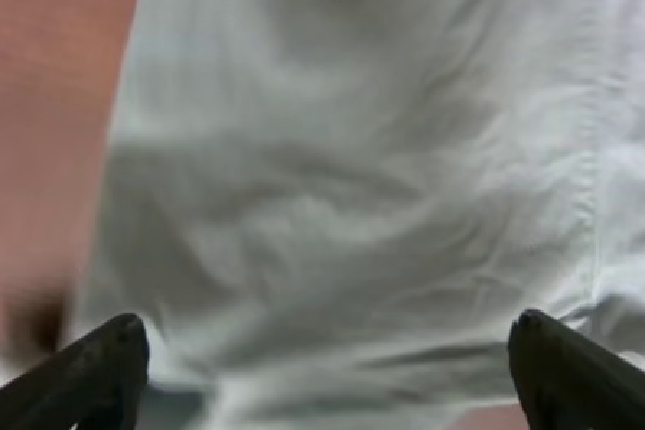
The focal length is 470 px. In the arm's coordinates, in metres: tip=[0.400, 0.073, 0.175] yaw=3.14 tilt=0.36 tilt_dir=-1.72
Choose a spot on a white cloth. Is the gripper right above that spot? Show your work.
White cloth: pixel (449, 124)
Spot straight below the gripper: (309, 195)
Offset right in the picture ≈ 0.082 m
Offset up in the picture ≈ 0.042 m
Picture right, in the arm's axes = (cos(yaw), sin(yaw)) = (cos(3.14), sin(3.14)) = (-1.000, 0.002)
Picture up, in the arm's axes = (-sin(yaw), cos(yaw)) = (-0.002, -1.000)
Move = offset right × picture right + offset up × picture up = 0.082 × (-1.000, 0.002) + 0.042 × (-0.002, -1.000) = (-0.082, -0.042) m
Goal = tip + move = (0.400, 0.073) + (-0.082, -0.042) = (0.318, 0.031) m
Distance to move = √((-0.082)² + (-0.042)²) = 0.092 m
Lined up (within 0.02 m)? 0.092 ≥ 0.02, so no
